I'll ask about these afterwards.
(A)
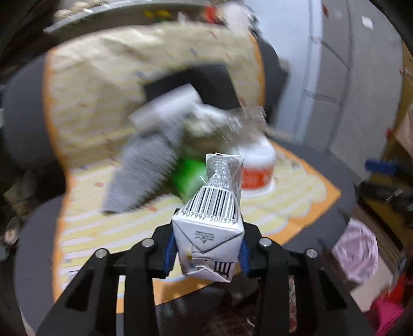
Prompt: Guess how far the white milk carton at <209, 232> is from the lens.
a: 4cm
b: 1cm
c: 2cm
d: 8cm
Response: d

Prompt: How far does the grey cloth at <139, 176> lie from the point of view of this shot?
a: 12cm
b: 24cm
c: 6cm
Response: b

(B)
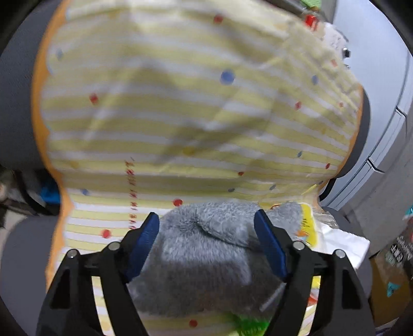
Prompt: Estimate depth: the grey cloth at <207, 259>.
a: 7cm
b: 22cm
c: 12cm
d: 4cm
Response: c

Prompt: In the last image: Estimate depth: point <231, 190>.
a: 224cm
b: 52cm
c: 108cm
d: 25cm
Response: d

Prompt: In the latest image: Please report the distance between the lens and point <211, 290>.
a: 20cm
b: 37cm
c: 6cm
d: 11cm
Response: d

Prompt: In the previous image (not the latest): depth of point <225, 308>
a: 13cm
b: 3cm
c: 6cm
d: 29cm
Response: a

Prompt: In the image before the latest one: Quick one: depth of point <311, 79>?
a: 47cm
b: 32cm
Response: a

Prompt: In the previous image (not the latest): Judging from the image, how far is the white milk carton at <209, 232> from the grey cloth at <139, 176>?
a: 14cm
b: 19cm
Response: b

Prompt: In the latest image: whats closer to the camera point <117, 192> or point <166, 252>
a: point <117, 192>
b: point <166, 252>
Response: b

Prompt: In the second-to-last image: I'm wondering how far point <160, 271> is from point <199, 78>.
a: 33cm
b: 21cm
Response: a

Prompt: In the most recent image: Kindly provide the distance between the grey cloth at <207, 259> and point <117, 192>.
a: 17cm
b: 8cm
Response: a

